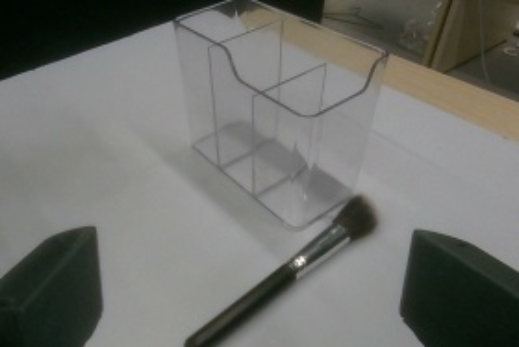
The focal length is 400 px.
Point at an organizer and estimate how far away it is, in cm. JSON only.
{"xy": [256, 114], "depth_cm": 23.2}
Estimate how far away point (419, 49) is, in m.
1.786
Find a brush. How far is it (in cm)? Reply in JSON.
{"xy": [353, 225], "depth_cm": 25.8}
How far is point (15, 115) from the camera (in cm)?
38.1
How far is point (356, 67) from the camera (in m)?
0.234
